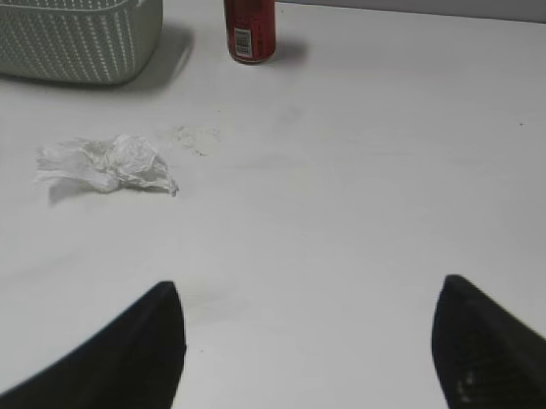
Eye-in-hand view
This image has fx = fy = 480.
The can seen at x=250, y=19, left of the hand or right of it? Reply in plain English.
The lateral correction needed for the can seen at x=250, y=19 is to the left.
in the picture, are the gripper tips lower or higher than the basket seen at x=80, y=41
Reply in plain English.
The gripper tips are lower in the picture.
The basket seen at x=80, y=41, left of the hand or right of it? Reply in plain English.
The lateral correction needed for the basket seen at x=80, y=41 is to the left.
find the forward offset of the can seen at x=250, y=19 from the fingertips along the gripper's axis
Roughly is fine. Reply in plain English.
The axial distance from the jaws to the can seen at x=250, y=19 is 44 centimeters.
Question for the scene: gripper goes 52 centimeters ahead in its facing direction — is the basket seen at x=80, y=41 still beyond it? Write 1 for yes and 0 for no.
0
